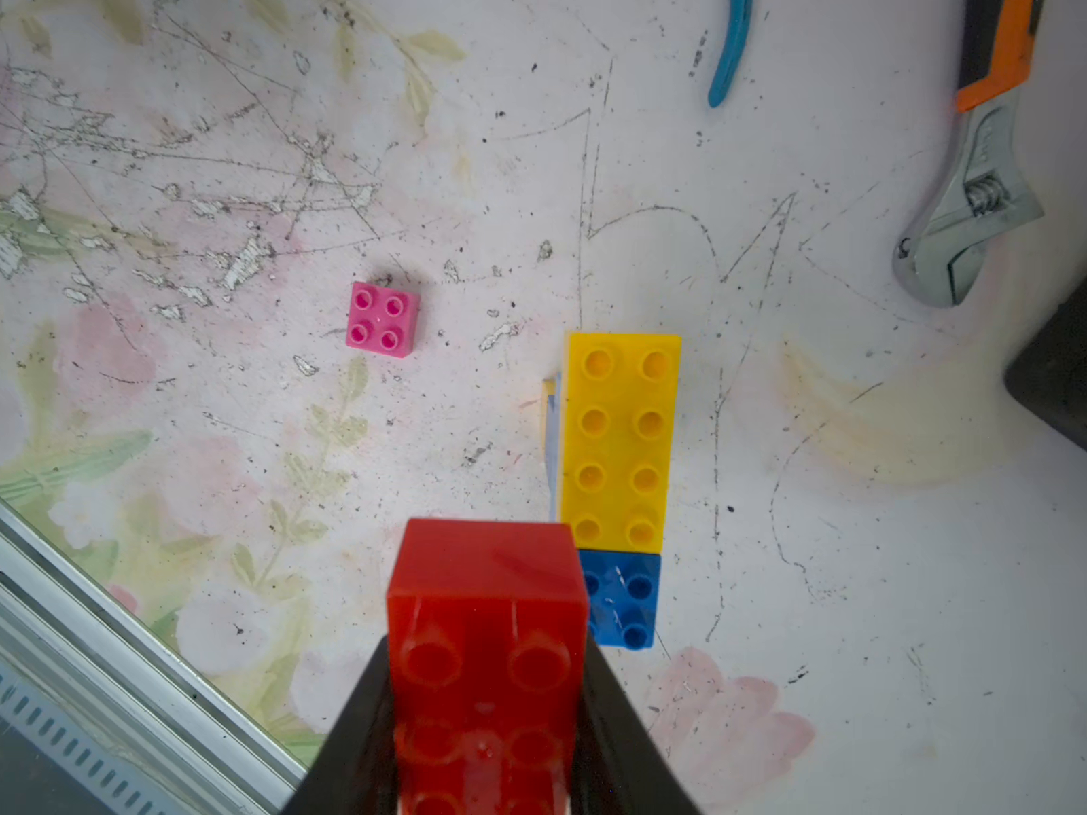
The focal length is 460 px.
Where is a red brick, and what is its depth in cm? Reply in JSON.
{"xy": [487, 592], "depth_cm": 7.1}
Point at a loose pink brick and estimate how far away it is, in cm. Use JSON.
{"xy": [382, 320], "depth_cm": 23.4}
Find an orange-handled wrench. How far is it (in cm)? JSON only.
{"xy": [973, 178], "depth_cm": 20.9}
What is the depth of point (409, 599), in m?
0.072
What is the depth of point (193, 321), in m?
0.262
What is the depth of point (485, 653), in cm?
7.2
